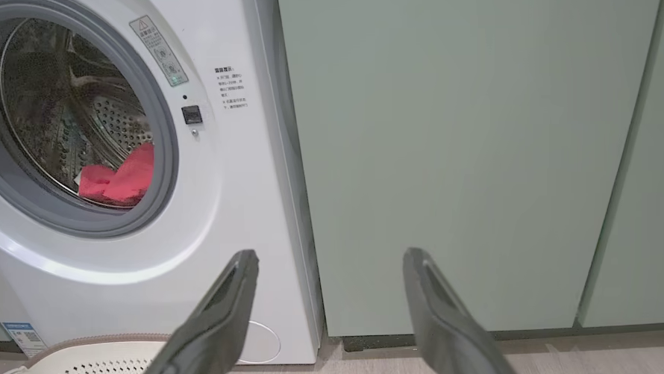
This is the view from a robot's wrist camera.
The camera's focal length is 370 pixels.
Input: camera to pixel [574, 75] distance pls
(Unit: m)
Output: Around 0.459 metres.
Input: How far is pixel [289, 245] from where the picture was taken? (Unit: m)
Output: Depth: 0.555 metres.
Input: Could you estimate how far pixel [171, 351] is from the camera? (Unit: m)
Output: Roughly 0.071 metres.
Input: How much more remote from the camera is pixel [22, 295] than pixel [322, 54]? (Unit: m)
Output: The gap is 0.182 metres.
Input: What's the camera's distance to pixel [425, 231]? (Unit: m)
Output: Looks like 0.552 metres.
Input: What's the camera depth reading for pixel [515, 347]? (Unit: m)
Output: Pixel [515, 347] sits about 0.689 metres away.
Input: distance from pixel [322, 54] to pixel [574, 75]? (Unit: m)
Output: It's about 0.307 metres.
